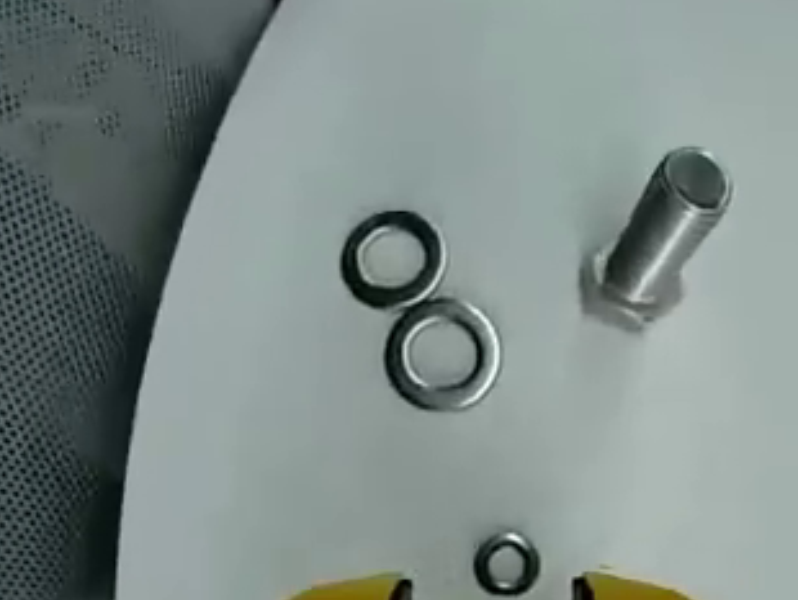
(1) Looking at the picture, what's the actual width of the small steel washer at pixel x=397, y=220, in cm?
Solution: 3.5 cm.
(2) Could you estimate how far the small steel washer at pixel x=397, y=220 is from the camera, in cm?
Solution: 18.6 cm.
